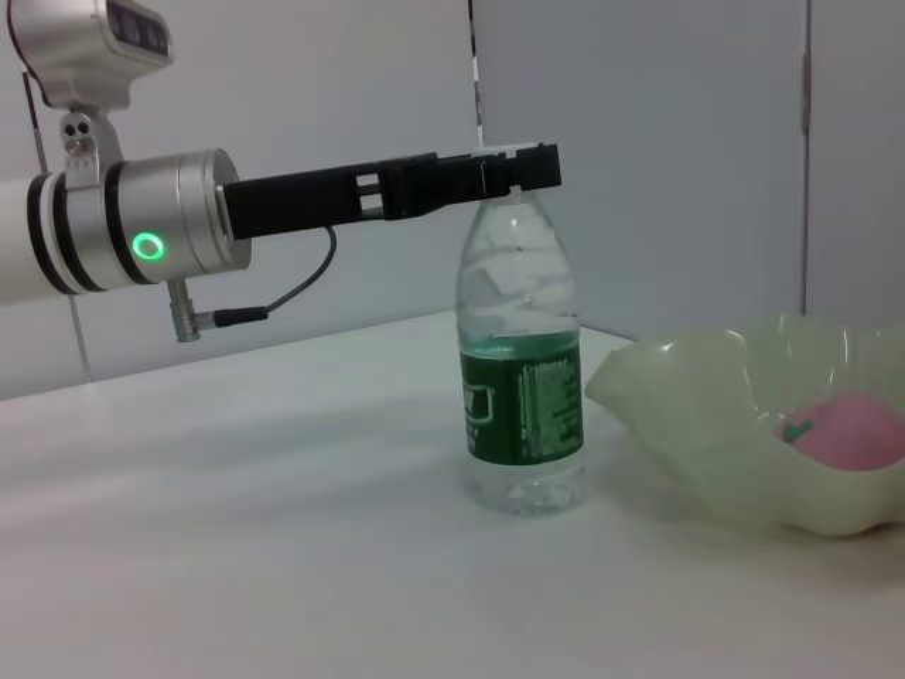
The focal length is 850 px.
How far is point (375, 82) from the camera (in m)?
0.826
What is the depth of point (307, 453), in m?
0.538
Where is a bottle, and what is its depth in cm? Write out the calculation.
Position in the image: (516, 310)
Opposite edges: (511, 190), (528, 513)
Span in the image = √((528 − 511)² + (513 − 190)²) = 323 px
Real span ≈ 15.8 cm
Distance = focal length × real span ÷ span in the image = 850 × 15.8 ÷ 323 = 41.6 cm
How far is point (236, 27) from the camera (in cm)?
75.6
